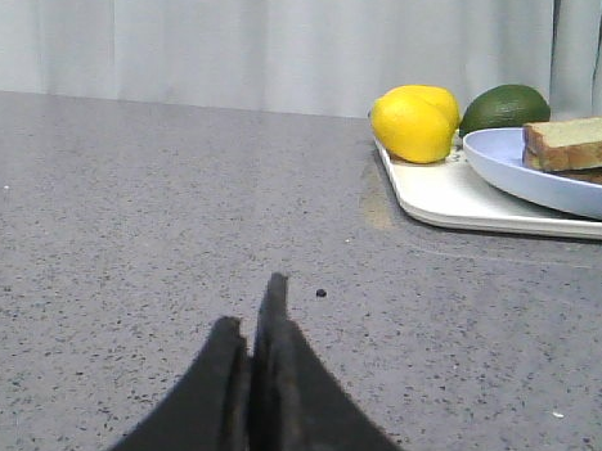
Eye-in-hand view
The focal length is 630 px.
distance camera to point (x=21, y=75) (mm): 762
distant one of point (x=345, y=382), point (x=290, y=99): point (x=290, y=99)
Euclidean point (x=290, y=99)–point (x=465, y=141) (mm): 300
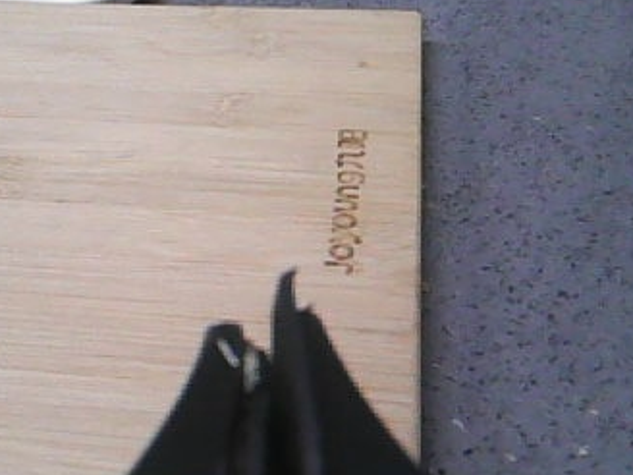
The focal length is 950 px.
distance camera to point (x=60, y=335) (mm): 273
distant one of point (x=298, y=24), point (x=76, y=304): point (x=298, y=24)
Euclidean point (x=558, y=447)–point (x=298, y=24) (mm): 203
